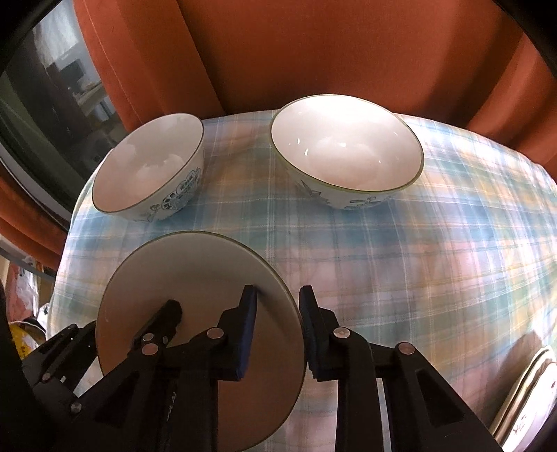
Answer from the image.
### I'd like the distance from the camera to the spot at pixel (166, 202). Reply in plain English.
Looks like 14.7 centimetres.

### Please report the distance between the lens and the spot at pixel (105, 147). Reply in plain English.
Estimated at 90.3 centimetres.

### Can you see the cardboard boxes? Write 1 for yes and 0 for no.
0

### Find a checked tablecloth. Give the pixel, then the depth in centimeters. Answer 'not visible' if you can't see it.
(435, 271), 15.7 centimetres

